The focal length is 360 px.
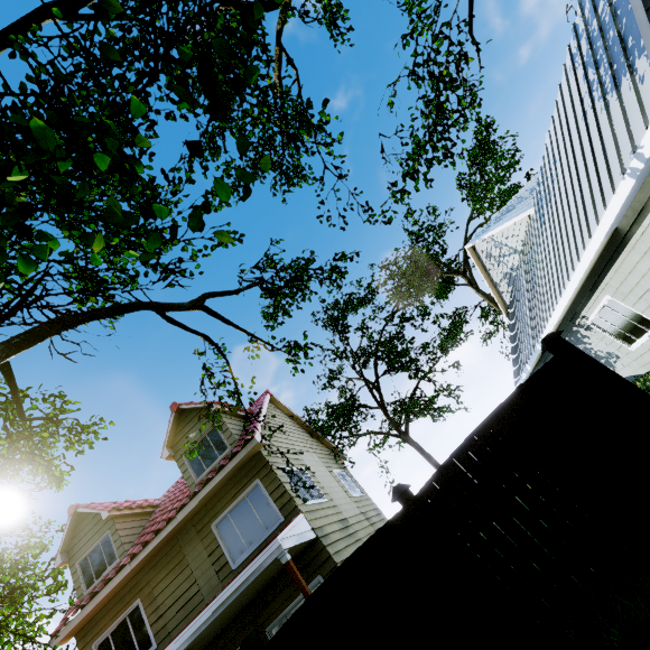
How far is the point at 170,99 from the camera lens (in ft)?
22.6

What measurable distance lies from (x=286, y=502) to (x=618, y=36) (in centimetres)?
1219

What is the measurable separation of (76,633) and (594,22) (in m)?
20.3

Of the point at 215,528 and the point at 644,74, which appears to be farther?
the point at 215,528

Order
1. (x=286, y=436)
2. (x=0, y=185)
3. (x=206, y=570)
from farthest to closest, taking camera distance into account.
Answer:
(x=286, y=436)
(x=206, y=570)
(x=0, y=185)

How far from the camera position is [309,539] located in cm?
904

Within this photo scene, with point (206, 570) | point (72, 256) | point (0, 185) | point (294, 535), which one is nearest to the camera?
point (0, 185)

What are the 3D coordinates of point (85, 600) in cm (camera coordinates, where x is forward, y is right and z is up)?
(1058, -719, -827)

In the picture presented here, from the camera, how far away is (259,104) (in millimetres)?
9005

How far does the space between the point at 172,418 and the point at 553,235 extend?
44.5ft

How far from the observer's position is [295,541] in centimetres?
838

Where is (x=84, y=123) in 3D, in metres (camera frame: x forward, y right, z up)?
(1.86, -1.25, 1.05)

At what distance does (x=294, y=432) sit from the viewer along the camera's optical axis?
15.3 meters

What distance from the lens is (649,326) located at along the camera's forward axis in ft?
31.0

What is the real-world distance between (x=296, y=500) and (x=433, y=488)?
660 centimetres

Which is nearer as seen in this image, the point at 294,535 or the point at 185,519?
the point at 294,535

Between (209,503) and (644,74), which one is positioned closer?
(644,74)

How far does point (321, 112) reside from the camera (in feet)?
28.6

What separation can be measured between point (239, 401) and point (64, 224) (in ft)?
19.5

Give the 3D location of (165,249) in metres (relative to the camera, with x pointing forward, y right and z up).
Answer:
(7.27, -3.26, 1.54)

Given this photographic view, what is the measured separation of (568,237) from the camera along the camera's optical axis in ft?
31.2

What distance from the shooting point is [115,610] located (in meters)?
10.6

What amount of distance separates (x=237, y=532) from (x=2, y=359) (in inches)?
307
